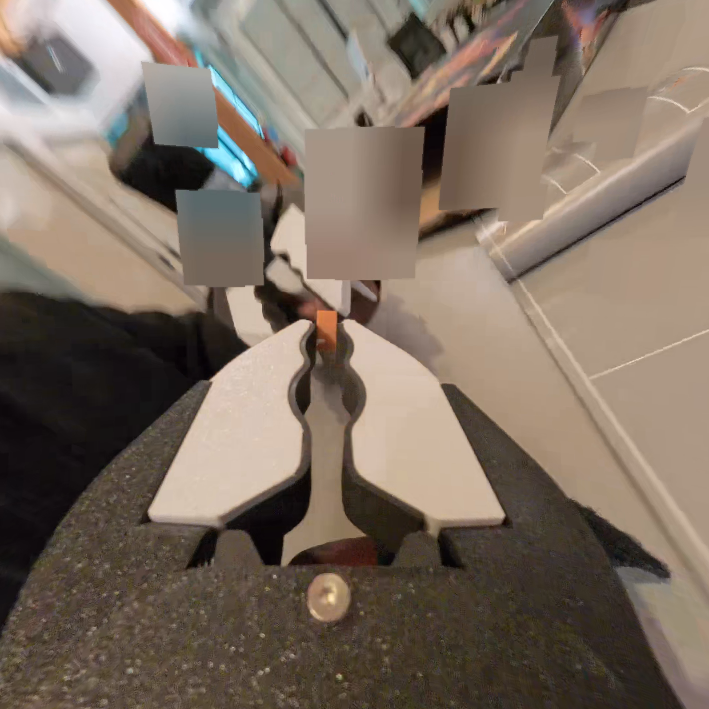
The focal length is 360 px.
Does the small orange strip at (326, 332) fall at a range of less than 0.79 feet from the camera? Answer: yes
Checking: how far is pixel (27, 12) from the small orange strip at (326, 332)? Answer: 16.4 feet
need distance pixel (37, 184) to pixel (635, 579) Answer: 12.1 feet
